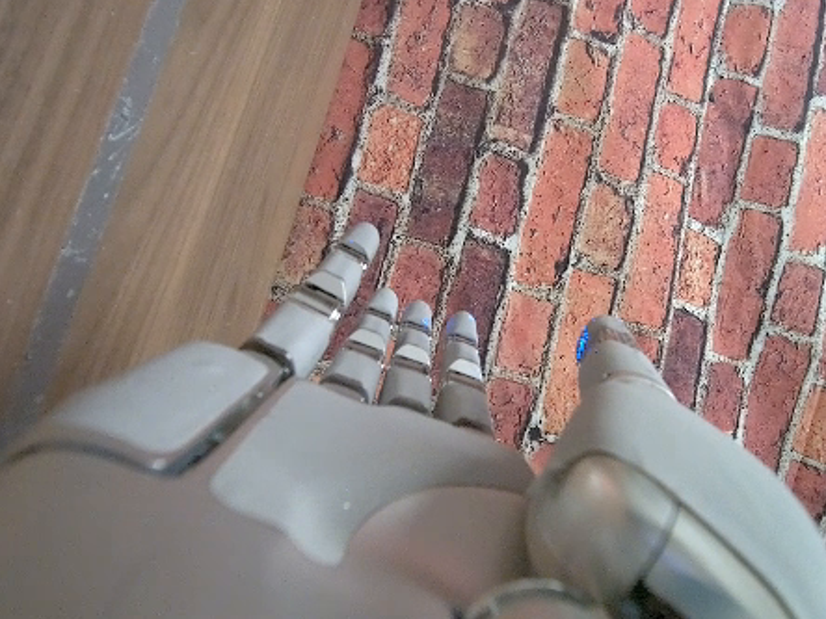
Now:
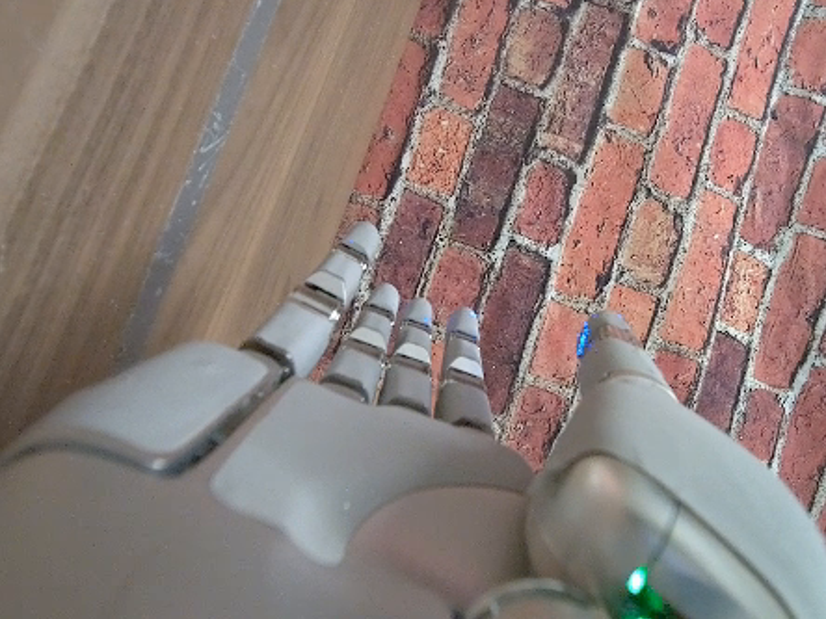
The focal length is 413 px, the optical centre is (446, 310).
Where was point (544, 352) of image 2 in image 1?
[508, 342]
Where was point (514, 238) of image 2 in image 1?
[471, 231]
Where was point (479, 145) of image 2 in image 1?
[429, 141]
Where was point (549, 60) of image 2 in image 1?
[494, 54]
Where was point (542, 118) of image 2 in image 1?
[490, 110]
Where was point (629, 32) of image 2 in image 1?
[569, 24]
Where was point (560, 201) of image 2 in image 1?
[514, 192]
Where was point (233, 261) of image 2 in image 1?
[164, 261]
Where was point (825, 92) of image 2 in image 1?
[756, 73]
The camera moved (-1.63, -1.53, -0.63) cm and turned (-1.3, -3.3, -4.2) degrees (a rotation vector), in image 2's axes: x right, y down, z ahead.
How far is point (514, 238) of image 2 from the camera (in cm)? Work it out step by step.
In image 1: (471, 231)
Lens distortion: small
Without the rotation = (471, 231) rotated by (1.3, 3.3, 4.2) degrees = (501, 224)
Disparity in y = 224 - 238 = -14 px
Pixels from centre = 224 - 310 = -86 px
Depth = (focal length * move down - pixels from centre * move ahead) / disparity = (413 * (-1.53) - (-86) * (-0.63)) / (-14) = (-631.89 - 54.18) / (-14) = -686.07 / (-14) = 49.0 cm
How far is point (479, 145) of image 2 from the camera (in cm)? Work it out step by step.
In image 1: (429, 141)
Lens distortion: small, but non-square pixels can throw off triangulation
Estimated depth: about 48.6 cm
